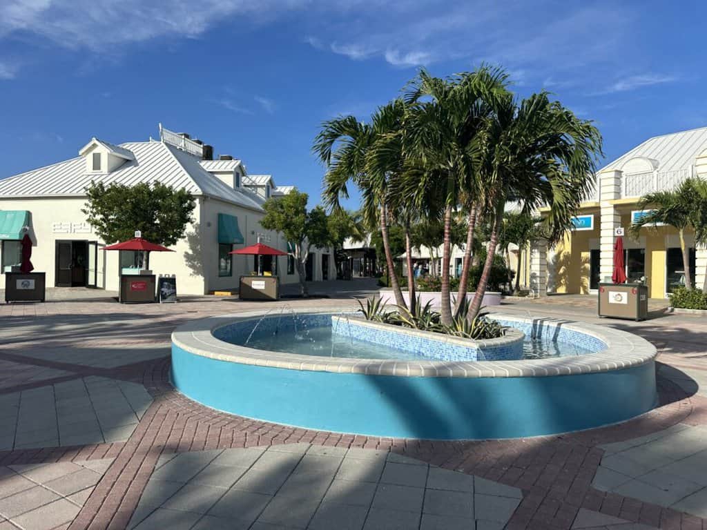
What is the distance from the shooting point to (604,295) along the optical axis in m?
15.6

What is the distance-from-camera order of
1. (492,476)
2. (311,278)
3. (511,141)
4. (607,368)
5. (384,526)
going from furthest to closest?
(311,278) > (511,141) > (607,368) > (492,476) > (384,526)

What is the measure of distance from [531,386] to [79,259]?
26.0 metres

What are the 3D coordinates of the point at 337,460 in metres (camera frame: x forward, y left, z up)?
(3.95, 0.13, -1.60)

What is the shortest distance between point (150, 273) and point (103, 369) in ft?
41.3

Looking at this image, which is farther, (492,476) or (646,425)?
(646,425)

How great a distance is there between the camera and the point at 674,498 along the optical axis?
3.42 m

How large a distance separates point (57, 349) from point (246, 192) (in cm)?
2378

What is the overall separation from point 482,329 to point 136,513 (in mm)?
5654

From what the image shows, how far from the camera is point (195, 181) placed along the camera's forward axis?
2409cm

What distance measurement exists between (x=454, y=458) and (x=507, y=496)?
68 cm

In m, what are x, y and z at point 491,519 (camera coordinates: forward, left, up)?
(3.08, -0.89, -1.63)

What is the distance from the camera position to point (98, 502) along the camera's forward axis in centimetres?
327

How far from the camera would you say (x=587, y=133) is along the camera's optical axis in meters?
7.48

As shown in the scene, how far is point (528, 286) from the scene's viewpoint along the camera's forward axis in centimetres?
2789

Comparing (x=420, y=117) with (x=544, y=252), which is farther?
(x=544, y=252)

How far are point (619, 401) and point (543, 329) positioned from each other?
189 inches

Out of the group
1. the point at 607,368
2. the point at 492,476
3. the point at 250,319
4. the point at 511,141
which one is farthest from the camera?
the point at 250,319

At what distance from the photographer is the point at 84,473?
3.71 metres

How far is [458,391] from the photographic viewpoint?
4391 mm

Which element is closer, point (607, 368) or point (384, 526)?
point (384, 526)

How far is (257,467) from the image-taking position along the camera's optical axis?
3787 mm

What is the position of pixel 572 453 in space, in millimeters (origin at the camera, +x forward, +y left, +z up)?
(4191, -1908, -1638)
